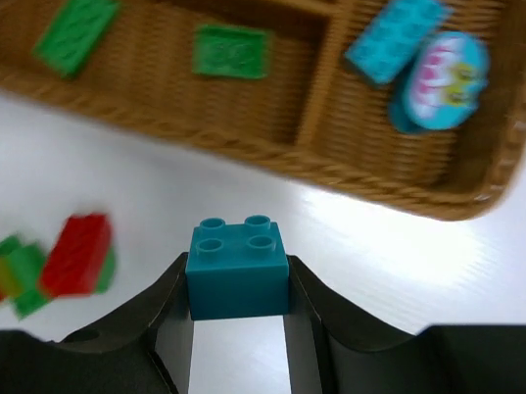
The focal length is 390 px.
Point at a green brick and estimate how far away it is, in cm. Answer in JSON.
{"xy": [66, 46], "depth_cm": 28.3}
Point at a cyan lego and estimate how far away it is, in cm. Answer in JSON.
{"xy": [237, 267], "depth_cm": 12.0}
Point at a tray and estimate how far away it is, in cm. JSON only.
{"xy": [310, 122], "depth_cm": 23.4}
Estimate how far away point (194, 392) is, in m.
0.312
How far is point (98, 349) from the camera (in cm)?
6.0
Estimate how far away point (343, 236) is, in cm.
29.5
